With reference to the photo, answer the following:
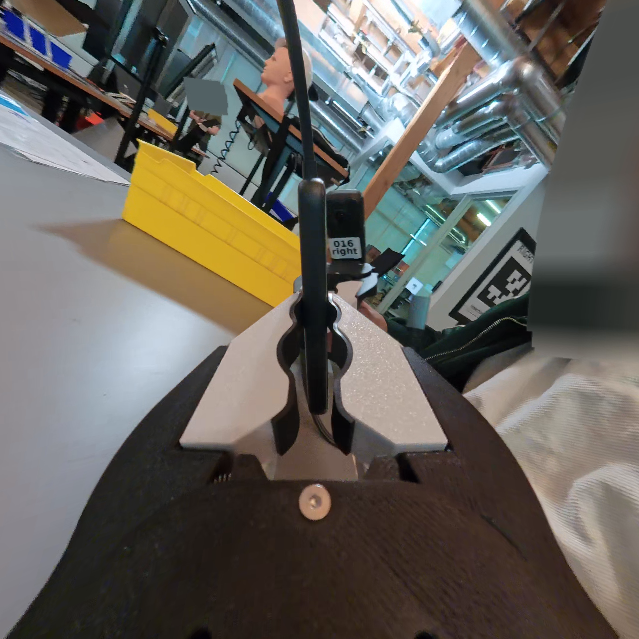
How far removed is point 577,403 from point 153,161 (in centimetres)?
51.2

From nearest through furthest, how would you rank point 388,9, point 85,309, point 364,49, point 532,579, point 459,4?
point 532,579
point 85,309
point 459,4
point 388,9
point 364,49

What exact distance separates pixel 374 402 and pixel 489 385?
1.032 feet

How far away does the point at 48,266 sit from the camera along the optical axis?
210 millimetres

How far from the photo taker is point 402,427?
68mm

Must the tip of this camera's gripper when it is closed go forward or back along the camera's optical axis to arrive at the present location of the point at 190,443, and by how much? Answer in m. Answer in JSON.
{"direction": "back", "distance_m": 0.089}

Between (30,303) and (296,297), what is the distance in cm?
18.2

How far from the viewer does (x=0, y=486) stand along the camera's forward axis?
3.99 inches

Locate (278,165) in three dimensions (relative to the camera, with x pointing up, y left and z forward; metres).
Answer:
(0.931, 0.247, 1.625)

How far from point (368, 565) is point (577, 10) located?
391.4cm

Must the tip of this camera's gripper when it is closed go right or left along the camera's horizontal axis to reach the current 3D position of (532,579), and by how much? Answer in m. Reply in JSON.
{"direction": "right", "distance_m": 0.033}

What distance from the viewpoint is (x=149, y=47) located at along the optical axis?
92.7 cm

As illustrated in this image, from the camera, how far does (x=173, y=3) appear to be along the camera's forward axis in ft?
2.946

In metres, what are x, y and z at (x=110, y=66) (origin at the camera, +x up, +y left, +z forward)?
(2.974, 2.451, 3.146)

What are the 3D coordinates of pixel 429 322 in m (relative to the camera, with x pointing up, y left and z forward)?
(-0.036, -1.258, 3.076)

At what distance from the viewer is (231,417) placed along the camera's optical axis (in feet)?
0.229

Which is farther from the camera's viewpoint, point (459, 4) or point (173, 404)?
point (459, 4)

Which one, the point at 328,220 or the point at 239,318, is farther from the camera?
the point at 239,318

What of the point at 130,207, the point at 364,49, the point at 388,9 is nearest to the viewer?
the point at 130,207

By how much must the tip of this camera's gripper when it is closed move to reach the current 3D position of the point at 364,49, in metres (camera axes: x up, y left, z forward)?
(3.546, -0.598, 3.377)

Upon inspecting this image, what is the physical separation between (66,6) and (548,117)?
3.265 meters

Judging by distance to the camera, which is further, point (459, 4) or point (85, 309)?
point (459, 4)

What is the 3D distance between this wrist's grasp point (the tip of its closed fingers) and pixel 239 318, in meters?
0.210

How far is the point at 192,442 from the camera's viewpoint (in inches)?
2.52

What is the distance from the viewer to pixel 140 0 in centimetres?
81.3

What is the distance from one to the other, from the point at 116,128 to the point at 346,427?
137.60 inches

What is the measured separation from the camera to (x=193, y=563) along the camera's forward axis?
0.140 feet
